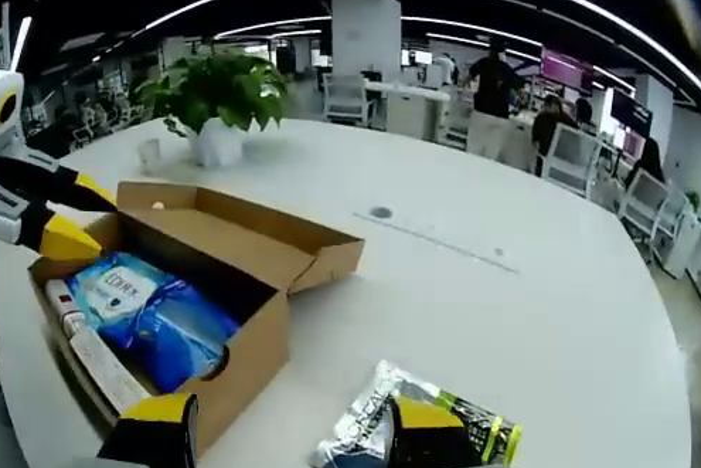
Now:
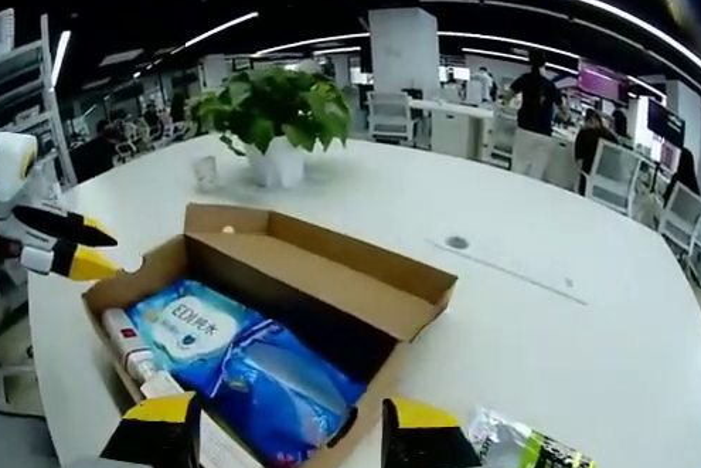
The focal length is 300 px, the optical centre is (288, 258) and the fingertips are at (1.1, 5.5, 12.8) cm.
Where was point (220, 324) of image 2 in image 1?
[141, 287]
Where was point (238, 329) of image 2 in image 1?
[154, 289]
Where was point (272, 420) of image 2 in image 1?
[171, 364]
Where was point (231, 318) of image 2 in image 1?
[151, 282]
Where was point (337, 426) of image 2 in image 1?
[215, 364]
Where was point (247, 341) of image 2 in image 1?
[159, 299]
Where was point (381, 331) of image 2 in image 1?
[265, 283]
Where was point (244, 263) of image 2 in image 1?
[165, 233]
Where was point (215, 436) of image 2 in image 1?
[121, 376]
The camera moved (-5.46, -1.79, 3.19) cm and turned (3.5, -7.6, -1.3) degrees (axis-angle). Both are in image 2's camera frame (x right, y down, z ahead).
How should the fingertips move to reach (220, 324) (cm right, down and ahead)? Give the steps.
Same point in image 1: (141, 287)
Lens distortion: too large to triangulate
Estimated depth ≈ 29.4 cm
Right of the camera ≈ -7.0 cm
Down from the camera ≈ 6.7 cm
From the fingertips = (right, down, depth) - fingertips = (-7.0, 6.7, 29.4) - (1.1, 5.5, 12.8) = (-8.1, 1.2, 16.6) cm
Between the fingers? no
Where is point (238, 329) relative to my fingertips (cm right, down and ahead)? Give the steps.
Same point in image 1: (154, 289)
Lens distortion: too large to triangulate
Estimated depth ≈ 27.9 cm
Right of the camera ≈ -4.8 cm
Down from the camera ≈ 6.8 cm
From the fingertips = (right, down, depth) - fingertips = (-4.8, 6.8, 27.9) - (1.1, 5.5, 12.8) = (-5.9, 1.3, 15.1) cm
Between the fingers? no
